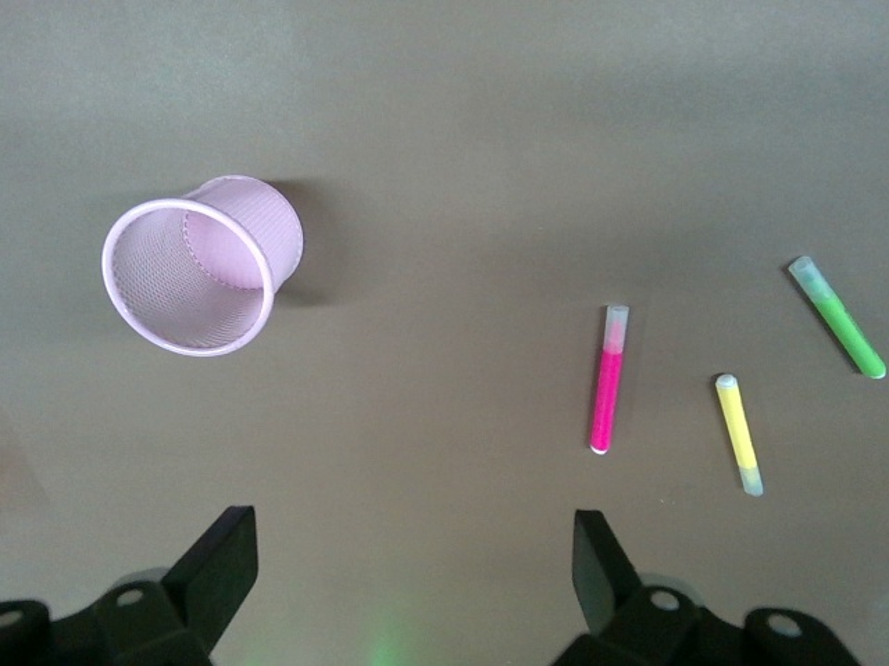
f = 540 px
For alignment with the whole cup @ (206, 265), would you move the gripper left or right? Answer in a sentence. To line up with the whole cup @ (206, 265), the gripper must shift left.
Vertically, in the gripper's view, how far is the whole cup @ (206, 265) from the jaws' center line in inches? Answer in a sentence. On the wrist cam picture, the whole cup @ (206, 265) is away from where the fingers aim, vertically, by 3.7 in up.
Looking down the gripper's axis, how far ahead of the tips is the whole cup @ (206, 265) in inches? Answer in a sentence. Counting only the direction the gripper points, the whole cup @ (206, 265) is ahead of the jaw tips by 8.8 in.
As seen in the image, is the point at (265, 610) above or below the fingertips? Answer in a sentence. In the image, the point at (265, 610) is below the fingertips.
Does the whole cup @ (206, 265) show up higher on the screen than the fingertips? Yes.
